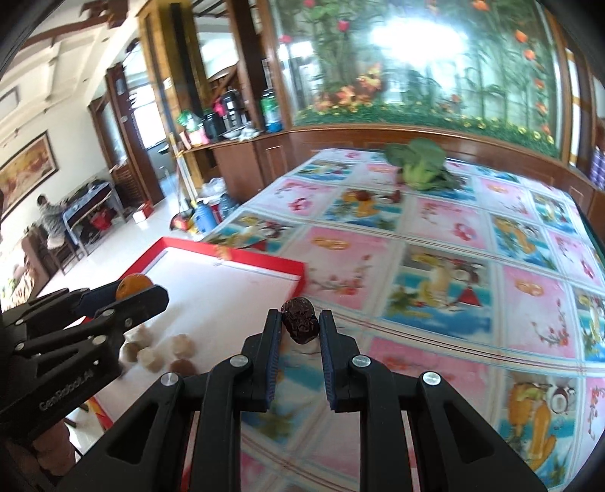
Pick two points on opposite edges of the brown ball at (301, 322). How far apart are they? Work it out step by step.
Real size ≈ 2.4 cm
Opposite edges: (290, 299), (310, 340)
Size in the image = √((310 − 290)² + (340 − 299)²) = 46 px
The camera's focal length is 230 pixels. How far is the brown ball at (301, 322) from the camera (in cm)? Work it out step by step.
Distance from the camera = focal length × real size / size in the image = 230 × 2.4 / 46 = 12.0 cm
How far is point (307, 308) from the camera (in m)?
0.118
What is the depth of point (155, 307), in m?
0.115
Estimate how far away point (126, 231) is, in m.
2.505
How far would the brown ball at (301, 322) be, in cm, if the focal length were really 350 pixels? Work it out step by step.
Distance from the camera = focal length × real size / size in the image = 350 × 2.4 / 46 = 18.3 cm
